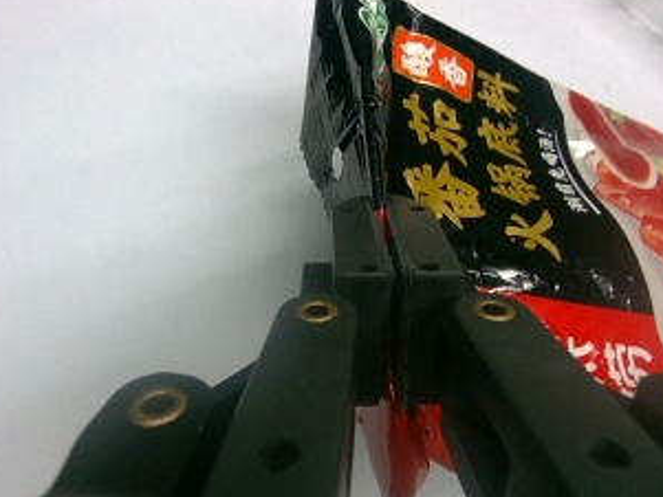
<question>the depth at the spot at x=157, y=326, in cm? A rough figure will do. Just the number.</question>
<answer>15</answer>
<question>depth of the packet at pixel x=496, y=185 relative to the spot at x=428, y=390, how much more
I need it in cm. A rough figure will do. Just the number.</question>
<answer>5</answer>
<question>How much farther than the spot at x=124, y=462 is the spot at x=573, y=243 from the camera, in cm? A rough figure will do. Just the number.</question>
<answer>9</answer>
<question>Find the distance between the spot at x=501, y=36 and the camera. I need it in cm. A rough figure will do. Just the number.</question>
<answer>28</answer>
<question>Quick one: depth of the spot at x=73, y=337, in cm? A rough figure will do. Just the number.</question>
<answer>15</answer>
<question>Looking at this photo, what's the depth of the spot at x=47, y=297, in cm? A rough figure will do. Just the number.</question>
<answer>15</answer>
